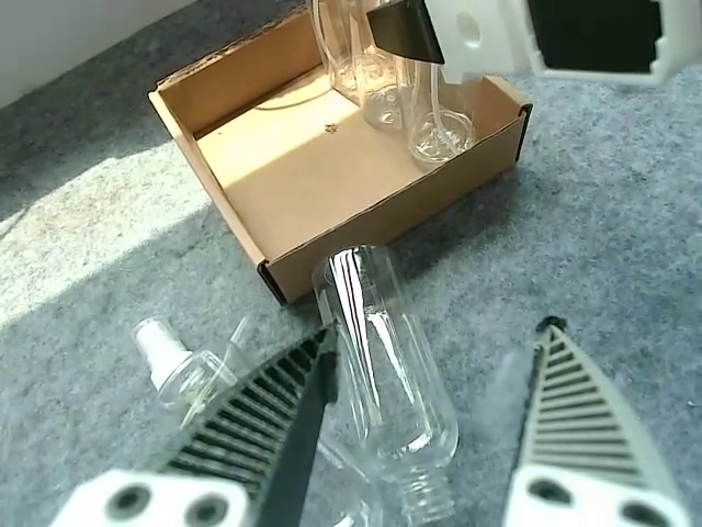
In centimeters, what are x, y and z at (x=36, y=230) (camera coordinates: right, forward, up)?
(-19.3, 30.6, 2.1)

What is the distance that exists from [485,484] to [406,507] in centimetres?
3.3

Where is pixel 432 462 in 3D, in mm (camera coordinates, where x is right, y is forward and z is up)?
(34, 204, -82)

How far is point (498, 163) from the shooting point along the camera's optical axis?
0.26 m

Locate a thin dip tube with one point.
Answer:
[236,337]

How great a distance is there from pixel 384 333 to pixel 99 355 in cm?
14.7

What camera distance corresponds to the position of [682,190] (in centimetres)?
24.5

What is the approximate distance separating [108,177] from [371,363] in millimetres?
213

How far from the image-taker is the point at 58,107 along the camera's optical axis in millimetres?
362

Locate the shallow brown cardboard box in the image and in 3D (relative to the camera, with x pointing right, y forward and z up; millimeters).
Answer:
(219,99), at (-81, 310, 102)

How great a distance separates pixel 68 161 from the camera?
0.33 metres

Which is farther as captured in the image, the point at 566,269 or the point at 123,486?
the point at 566,269

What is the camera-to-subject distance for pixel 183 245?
280mm

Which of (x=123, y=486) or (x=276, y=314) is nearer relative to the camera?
(x=123, y=486)

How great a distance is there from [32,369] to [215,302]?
0.10 meters

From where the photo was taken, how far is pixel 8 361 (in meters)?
0.26

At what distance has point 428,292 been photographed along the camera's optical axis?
24.1 centimetres

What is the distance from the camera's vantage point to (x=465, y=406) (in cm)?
21.2

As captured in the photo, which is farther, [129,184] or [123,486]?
[129,184]

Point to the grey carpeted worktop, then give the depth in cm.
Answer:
(613, 220), 24.3 cm
